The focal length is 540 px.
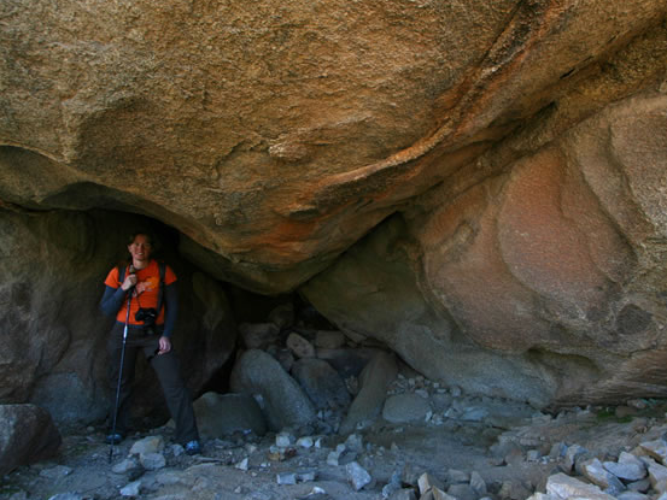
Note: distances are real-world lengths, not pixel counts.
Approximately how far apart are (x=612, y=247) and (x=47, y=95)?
6.87 feet

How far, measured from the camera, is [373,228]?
10.7 ft

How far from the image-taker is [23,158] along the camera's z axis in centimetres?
230

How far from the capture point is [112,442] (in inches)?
113

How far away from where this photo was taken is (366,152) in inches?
80.5

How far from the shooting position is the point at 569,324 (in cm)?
234

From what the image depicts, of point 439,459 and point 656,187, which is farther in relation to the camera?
point 439,459

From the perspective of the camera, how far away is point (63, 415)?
10.1 feet

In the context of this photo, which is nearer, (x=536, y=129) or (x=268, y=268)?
(x=536, y=129)

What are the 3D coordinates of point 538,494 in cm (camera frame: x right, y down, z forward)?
(62, 74, 156)

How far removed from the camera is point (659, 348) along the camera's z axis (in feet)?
6.95

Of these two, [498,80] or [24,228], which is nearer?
[498,80]

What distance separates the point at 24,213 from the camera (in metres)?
2.91

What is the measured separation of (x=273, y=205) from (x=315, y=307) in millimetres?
1959

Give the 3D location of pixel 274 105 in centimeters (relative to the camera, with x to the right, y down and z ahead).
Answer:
(-19, -48, 181)

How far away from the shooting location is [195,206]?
2395 millimetres

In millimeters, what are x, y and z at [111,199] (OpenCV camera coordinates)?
(-1084, -248, 2754)

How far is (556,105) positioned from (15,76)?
1.85 m

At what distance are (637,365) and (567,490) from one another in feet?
3.06

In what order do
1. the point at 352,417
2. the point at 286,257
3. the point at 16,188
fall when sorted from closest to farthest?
the point at 16,188 → the point at 286,257 → the point at 352,417

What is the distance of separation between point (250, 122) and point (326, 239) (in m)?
1.10

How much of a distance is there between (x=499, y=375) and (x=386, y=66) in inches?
81.8

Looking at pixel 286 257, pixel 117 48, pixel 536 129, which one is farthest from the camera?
pixel 286 257
